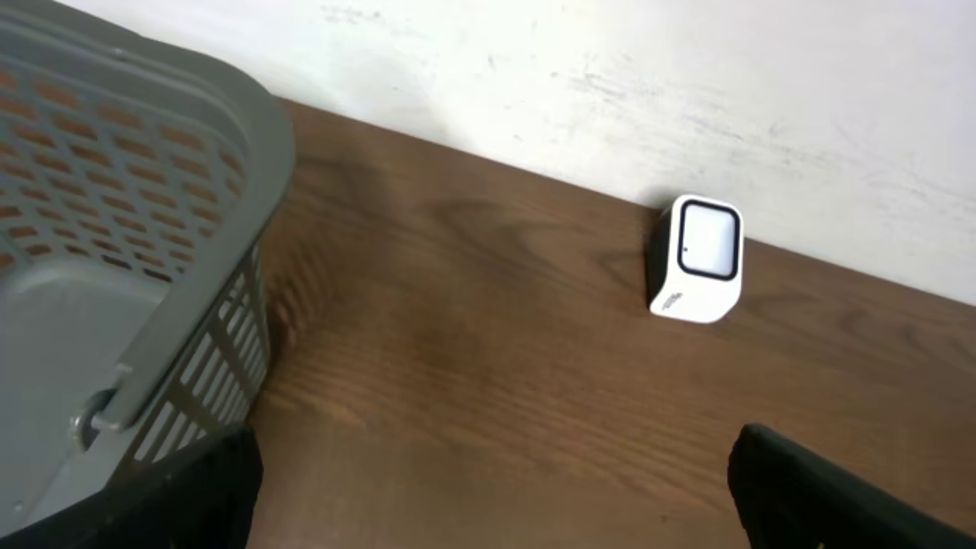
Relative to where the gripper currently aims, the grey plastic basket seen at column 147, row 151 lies 23.5 cm left and 0.1 cm up.
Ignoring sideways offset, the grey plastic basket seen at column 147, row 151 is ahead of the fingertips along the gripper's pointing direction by 26.6 cm.
